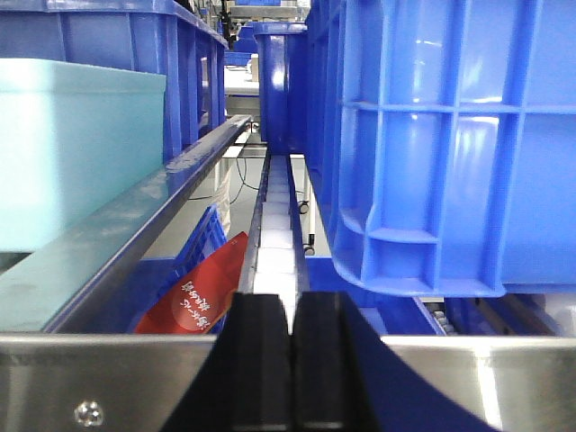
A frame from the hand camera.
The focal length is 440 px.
How far away from the viewer does the spot at pixel <114, 180> sit? No need to be exact. Write numbers in words.
=> thirty-five centimetres
How far off is the spot at pixel <148, 82> from whoever took this picture? No need to be exact. Write numbers in words.
=> forty-two centimetres
Can you tell how far the spot at pixel <113, 237> is from the camera? No need to be exact. Write numbers in words.
=> twenty-six centimetres
Quick sanity check: the spot at pixel <30, 148> more than 40 centimetres out from the camera? Return a boolean.
=> false
Estimate depth: the spot at pixel <393, 73>. No need to be exact. Write numbers in words.
=> twenty centimetres
